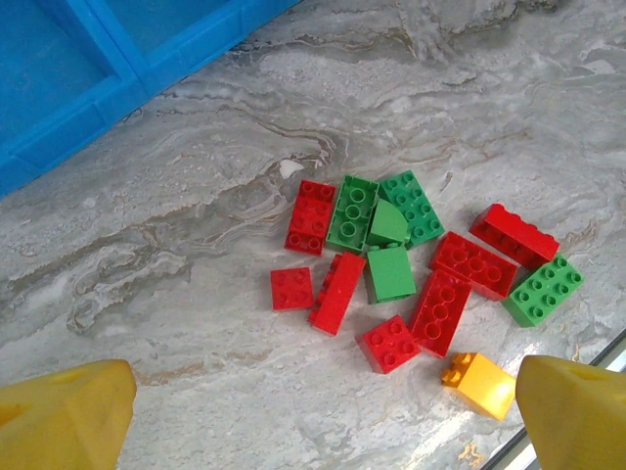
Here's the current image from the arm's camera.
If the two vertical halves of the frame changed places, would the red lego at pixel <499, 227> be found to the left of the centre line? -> yes
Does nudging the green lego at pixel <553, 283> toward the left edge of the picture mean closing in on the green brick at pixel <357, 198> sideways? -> yes
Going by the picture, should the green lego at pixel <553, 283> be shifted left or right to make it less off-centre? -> left
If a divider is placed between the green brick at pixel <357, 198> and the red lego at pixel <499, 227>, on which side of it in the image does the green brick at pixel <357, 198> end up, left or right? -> left
